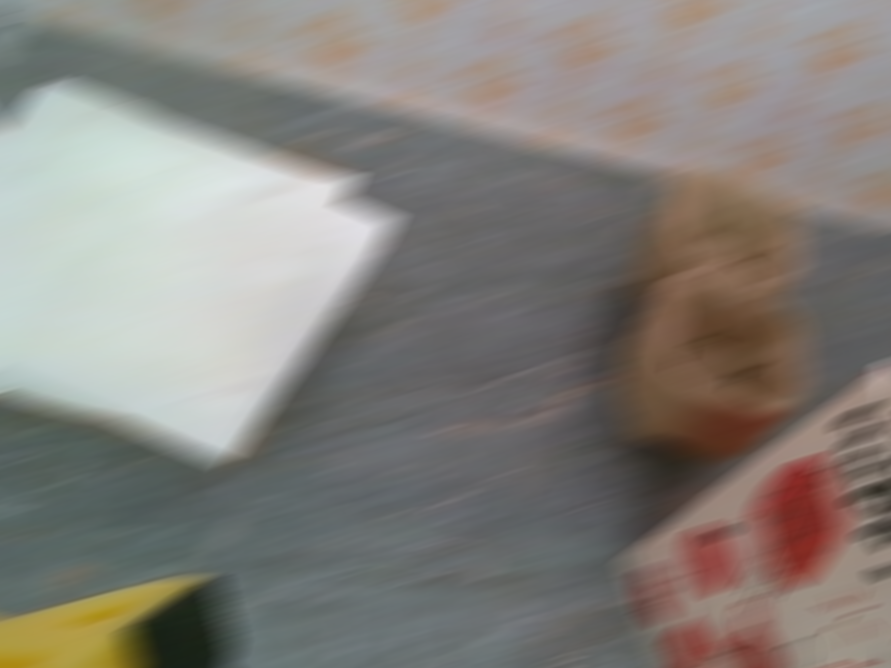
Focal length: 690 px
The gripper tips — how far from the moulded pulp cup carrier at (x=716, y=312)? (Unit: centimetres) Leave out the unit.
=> 41.4
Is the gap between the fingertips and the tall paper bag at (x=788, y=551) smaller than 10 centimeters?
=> no
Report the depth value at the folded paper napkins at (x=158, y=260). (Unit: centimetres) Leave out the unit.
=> 41.5
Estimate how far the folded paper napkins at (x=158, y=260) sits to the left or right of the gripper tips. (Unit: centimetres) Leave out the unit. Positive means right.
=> -24.4
